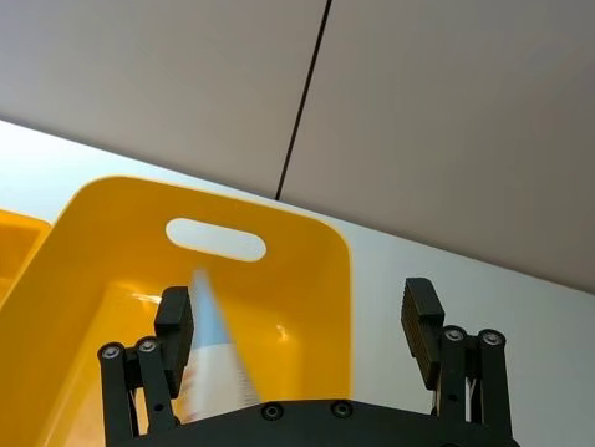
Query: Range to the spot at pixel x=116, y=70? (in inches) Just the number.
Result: 20.1
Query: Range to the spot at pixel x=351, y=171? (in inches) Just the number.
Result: 21.1
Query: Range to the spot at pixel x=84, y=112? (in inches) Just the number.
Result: 21.9
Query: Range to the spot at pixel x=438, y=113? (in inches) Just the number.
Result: 18.3
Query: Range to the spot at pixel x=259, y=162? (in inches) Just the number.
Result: 21.8
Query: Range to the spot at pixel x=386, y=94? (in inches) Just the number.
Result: 18.3
